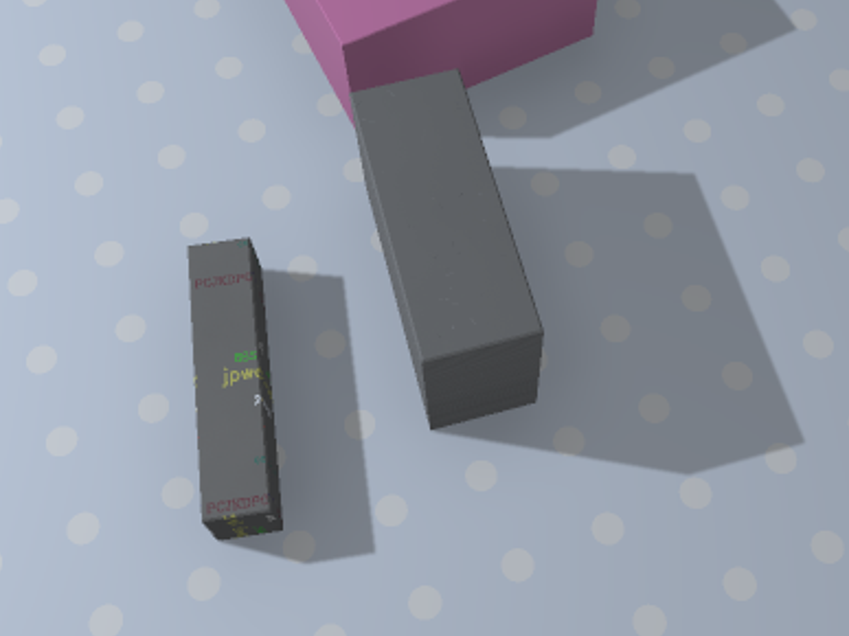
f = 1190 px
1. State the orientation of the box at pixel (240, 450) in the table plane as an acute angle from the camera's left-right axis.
approximately 82°
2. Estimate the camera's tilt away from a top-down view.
approximately 24°
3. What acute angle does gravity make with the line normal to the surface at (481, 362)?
approximately 90°
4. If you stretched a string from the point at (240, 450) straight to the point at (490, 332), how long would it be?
approximately 0.104 m
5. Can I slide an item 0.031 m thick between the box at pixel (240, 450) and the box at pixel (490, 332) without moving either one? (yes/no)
yes
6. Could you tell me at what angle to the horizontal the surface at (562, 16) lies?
approximately 90°
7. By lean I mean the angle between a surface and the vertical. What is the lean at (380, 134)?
approximately 90°
